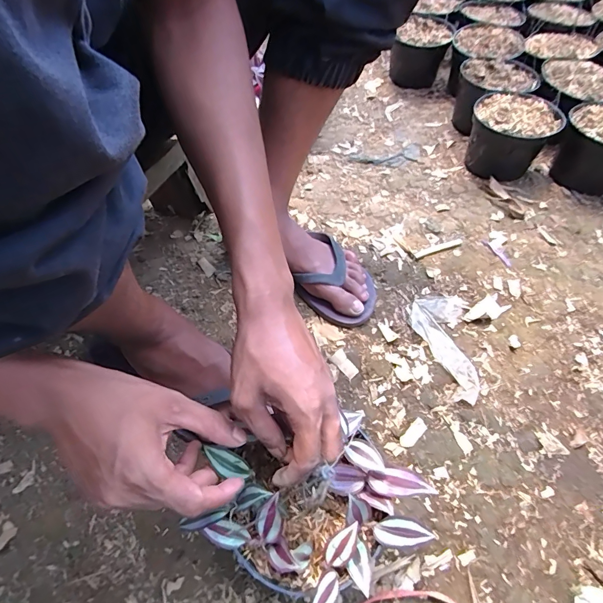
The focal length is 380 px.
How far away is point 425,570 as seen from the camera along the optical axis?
0.39 m

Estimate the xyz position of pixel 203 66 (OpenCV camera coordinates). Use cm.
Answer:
(-7.9, -18.7, 30.2)

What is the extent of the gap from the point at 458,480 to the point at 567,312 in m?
0.31

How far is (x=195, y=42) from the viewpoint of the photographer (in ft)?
0.98

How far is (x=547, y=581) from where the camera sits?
15.13 inches

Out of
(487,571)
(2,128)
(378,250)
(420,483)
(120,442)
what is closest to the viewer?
(2,128)

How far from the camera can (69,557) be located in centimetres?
39.7

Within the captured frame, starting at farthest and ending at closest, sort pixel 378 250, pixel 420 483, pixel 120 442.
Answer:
pixel 378 250, pixel 420 483, pixel 120 442

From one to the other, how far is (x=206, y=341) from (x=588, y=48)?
1007mm

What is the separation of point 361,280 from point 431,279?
0.12 metres

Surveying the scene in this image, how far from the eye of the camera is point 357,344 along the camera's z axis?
0.54 m

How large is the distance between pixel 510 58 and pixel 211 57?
775 millimetres

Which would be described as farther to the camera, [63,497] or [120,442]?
[63,497]

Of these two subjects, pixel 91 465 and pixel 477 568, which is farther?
pixel 477 568

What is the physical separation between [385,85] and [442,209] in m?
0.44

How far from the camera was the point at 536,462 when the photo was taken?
1.457 feet

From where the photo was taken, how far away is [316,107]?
446mm

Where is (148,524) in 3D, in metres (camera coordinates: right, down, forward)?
(-0.164, 0.238, 0.404)

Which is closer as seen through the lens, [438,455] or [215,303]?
[438,455]

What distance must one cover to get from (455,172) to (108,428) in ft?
2.42

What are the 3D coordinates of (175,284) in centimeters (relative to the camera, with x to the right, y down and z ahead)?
(-19.6, -2.6, 58.7)

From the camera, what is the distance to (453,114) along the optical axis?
2.794 feet

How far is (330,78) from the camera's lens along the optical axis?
1.373 feet
